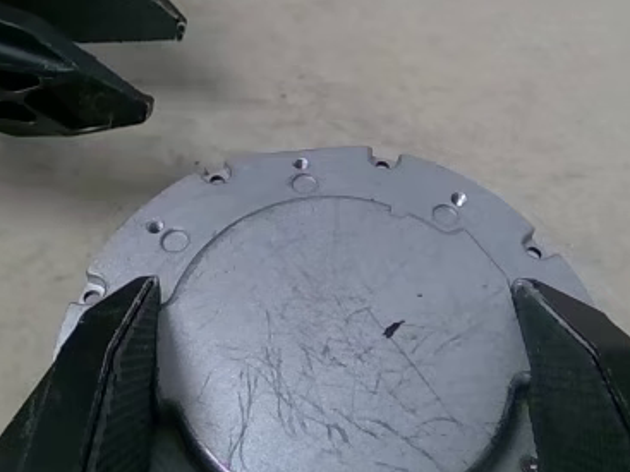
Who's closer to the camera, the point at [150, 33] or the point at [383, 405]? Answer in a sentence. Answer: Between the point at [150, 33] and the point at [383, 405], the one closer to the camera is the point at [383, 405].
Where along the depth axis is the point at [102, 378], counting from the camera? A rough figure will do. Answer in a sentence. Answer: Along the camera's viewing axis, the point at [102, 378] is 0.08 metres out.
Of the point at [177, 445] and the point at [545, 203], which sits deeper in the scene? Answer in a sentence. Answer: Of the point at [177, 445] and the point at [545, 203], the more distant from the viewpoint is the point at [545, 203].
